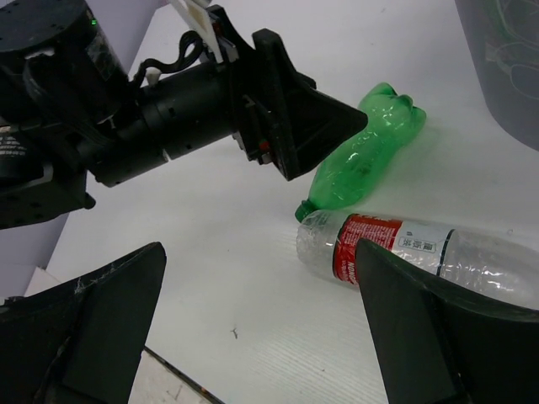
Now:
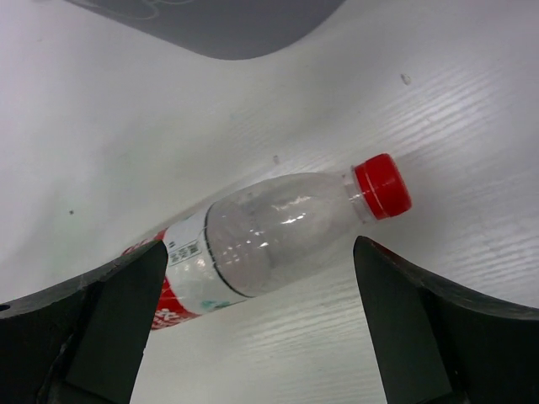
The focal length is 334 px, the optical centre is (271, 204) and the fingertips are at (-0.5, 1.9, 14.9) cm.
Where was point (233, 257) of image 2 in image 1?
[456, 272]
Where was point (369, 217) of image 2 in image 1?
out of view
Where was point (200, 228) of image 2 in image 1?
[441, 237]
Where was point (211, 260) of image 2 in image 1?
[439, 263]
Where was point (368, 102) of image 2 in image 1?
out of view
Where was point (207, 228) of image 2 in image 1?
[448, 241]
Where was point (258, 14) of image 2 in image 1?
out of view
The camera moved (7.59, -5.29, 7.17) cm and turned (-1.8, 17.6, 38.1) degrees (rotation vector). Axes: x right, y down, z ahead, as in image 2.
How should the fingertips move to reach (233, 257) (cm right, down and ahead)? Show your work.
In image 1: (456, 272)
Lens distortion: small
Corrected for the turn = (456, 272) rotated by (1.8, -17.6, -38.1) degrees = (343, 172)
Shift in x = 343 - 233 = 110 px
Pixels from centre = 343 - 271 = 72 px
Depth = (focal length × move right - pixels from centre × move ahead) / shift = (334 × 7.59 - 72 × 7.17) / 110 = (2535.06 - 516.24) / 110 = 2018.82 / 110 = 18.4 cm
Right of the camera = (x - centre x) × depth / focal length = (233 - 271) × 18.4 / 334 = -2.1 cm
Down from the camera = (y - centre y) × depth / focal length = (257 - 204) × 18.4 / 334 = 2.9 cm
From the fingertips = (right, down, depth) - fingertips = (-2.1, 2.9, 18.4) - (-0.5, 1.9, 14.9) = (-1.6, 1.0, 3.5) cm
Between the fingers? no
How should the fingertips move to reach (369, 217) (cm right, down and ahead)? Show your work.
In image 1: out of view, so can't triangulate
Depth ≈ 17.0 cm
Right of the camera = (x - centre x) × depth / focal length = (369 - 271) × 17.0 / 334 = 5.0 cm
Down from the camera = (y - centre y) × depth / focal length = (217 - 204) × 17.0 / 334 = 0.7 cm
From the fingertips = (right, down, depth) - fingertips = (5.0, 0.7, 17.0) - (-0.5, 1.9, 14.9) = (5.5, -1.2, 2.1) cm
Between the fingers? no
